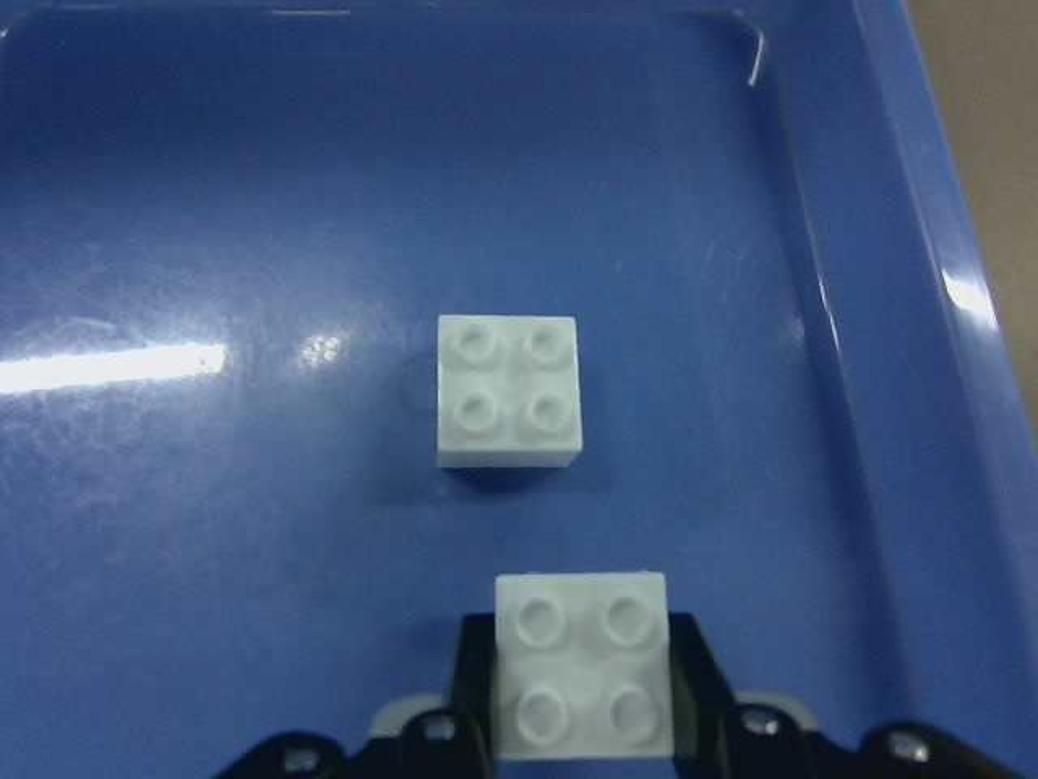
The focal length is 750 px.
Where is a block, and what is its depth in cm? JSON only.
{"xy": [506, 369], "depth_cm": 16.9}
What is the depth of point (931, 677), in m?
0.173
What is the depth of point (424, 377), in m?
0.188
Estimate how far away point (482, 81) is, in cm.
21.6
